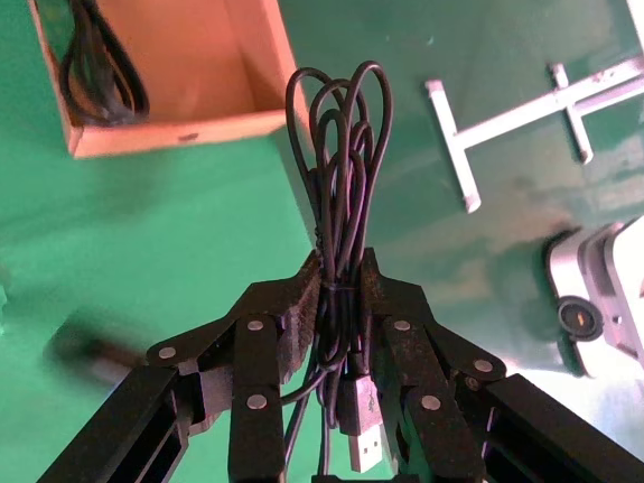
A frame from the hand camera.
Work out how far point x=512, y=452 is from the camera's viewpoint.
The camera is 9.1 cm from point x=512, y=452.
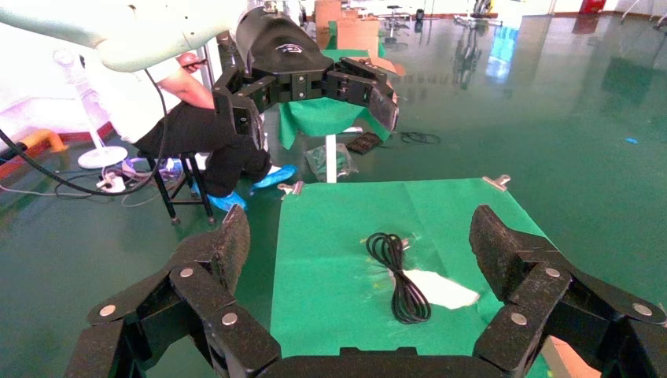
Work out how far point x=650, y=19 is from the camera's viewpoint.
The camera is 317.6 cm from point x=650, y=19.
